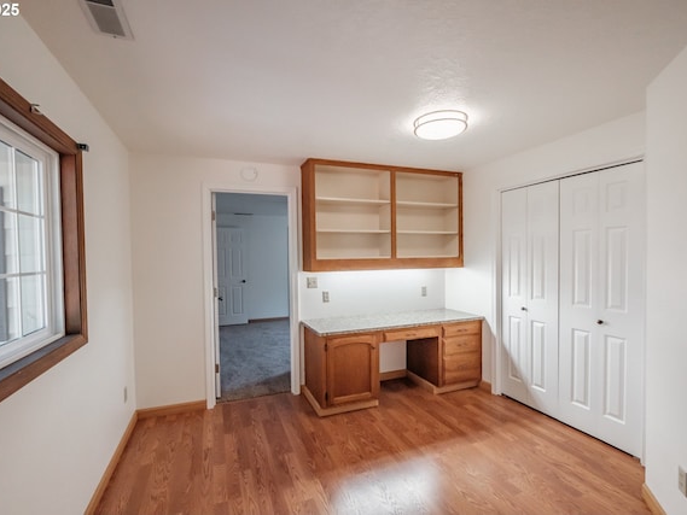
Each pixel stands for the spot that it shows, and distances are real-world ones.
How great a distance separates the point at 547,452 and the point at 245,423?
2382mm

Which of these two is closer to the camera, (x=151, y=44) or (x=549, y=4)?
(x=549, y=4)

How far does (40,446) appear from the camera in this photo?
1391 millimetres

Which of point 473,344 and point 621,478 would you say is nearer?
point 621,478

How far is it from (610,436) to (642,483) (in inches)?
17.4

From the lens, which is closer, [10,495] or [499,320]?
[10,495]

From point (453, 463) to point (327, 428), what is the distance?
103cm

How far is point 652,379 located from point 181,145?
3.62 metres

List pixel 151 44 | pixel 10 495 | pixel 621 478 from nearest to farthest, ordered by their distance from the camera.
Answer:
pixel 10 495
pixel 151 44
pixel 621 478

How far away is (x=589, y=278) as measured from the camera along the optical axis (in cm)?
255

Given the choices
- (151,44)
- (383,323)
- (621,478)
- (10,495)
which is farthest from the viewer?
(383,323)

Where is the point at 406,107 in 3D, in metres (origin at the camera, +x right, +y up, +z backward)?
(0.40, 0.94, -2.09)

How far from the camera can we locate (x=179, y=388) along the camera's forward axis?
3125 millimetres

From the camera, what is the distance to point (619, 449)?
2371mm

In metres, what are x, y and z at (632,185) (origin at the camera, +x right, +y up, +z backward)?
(2.01, 0.50, -2.27)

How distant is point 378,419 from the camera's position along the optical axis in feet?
9.67

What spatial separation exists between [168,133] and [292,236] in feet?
4.63

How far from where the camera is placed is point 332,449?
249 centimetres

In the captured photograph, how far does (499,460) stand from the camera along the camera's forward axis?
7.56 ft

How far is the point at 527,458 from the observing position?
7.57ft

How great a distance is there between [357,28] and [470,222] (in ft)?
8.98

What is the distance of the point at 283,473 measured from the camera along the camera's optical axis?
222cm

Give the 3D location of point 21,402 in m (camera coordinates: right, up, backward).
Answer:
(-1.20, -0.54, -1.26)
